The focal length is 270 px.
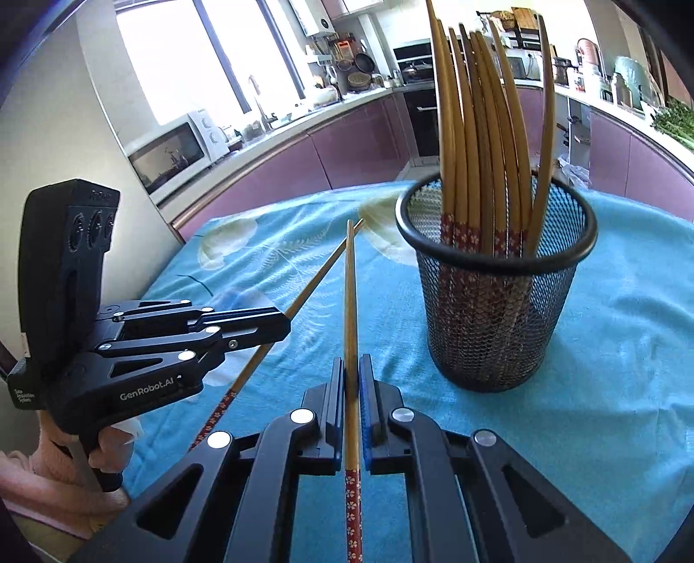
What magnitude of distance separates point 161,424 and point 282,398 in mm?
132

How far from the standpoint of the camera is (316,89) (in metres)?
1.640

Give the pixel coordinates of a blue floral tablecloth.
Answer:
(607, 347)

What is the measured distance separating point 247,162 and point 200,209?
232mm

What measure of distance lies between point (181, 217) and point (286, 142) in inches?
20.31

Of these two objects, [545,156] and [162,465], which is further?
[162,465]

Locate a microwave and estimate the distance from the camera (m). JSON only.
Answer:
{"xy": [174, 152], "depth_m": 0.647}

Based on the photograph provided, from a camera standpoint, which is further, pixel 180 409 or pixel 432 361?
pixel 180 409

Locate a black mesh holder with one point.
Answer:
[499,312]

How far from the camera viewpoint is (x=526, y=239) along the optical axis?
0.104 metres

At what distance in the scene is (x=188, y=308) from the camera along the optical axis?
0.482 ft

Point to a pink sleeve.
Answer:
(30,484)

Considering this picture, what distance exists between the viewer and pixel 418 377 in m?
0.148

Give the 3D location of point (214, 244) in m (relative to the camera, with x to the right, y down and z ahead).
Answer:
(-0.220, -0.092, 0.394)

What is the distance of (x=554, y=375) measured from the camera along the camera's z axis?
0.116 metres

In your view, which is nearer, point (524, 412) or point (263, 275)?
point (524, 412)

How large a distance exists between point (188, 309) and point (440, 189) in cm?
16.1

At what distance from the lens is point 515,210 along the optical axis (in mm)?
105

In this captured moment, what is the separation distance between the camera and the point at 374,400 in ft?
0.285

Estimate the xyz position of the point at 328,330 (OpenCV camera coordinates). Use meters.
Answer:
(-0.015, 0.023, 0.198)

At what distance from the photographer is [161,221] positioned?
447 mm
